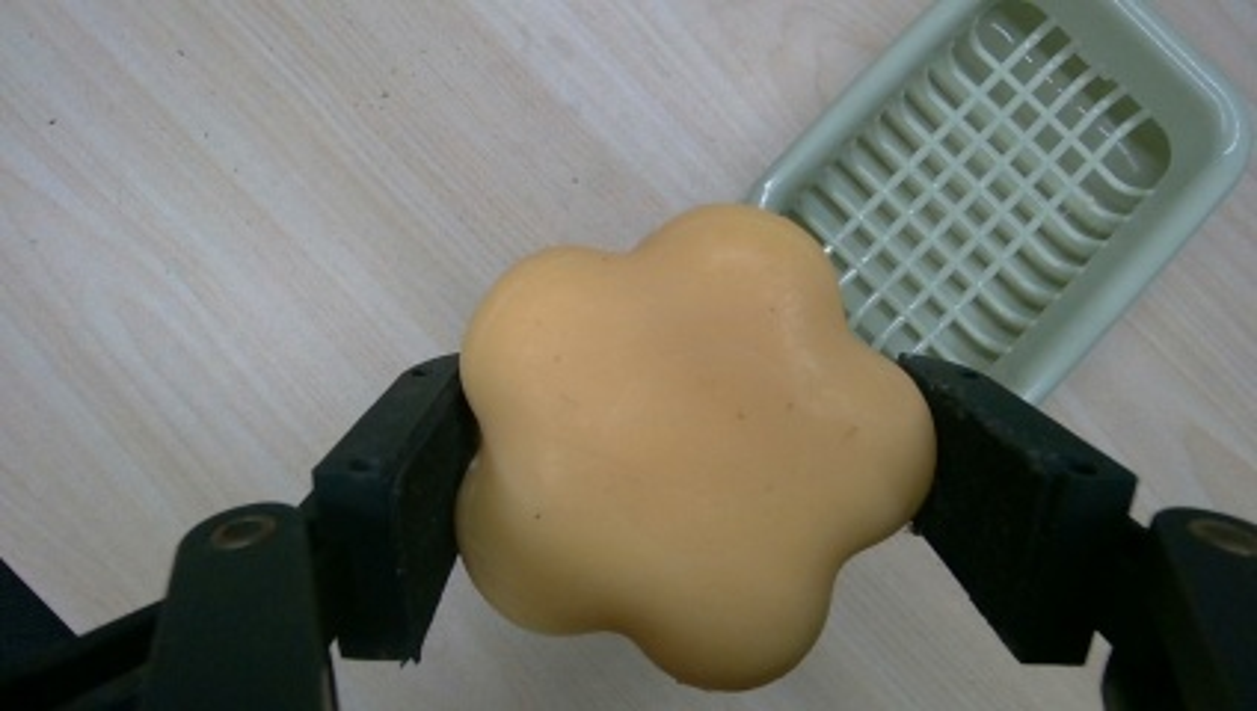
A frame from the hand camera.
The distance between the camera and the orange flower-shaped soap at <704, 460> comes out to three inches.
Measured across, the orange flower-shaped soap at <704, 460> comes to two inches.
Measured in 3D, the distance from the pale green soap dish at <1024, 158> to the orange flower-shaped soap at <704, 460> is six inches.
Along the camera's viewing axis, the pale green soap dish at <1024, 158> is seven inches out.
